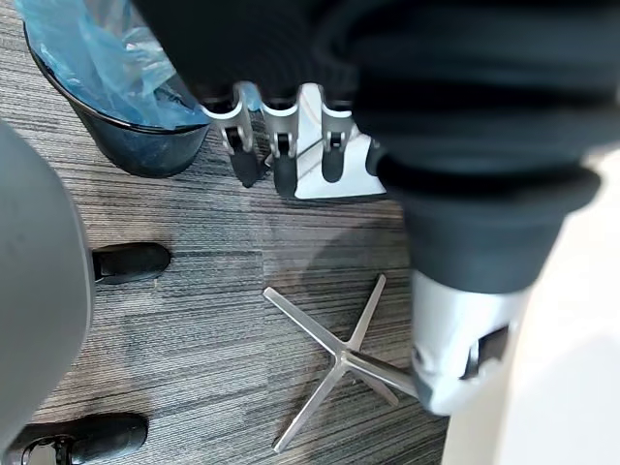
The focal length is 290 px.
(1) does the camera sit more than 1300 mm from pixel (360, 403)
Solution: No
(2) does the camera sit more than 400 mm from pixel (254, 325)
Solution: Yes
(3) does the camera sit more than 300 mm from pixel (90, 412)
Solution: Yes
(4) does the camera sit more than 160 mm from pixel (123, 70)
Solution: Yes
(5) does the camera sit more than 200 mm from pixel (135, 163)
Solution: Yes
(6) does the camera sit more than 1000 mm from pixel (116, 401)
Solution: No
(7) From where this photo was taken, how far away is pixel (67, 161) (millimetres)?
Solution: Somewhere near 496 mm.
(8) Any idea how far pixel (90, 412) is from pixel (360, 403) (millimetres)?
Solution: The distance is about 539 mm.
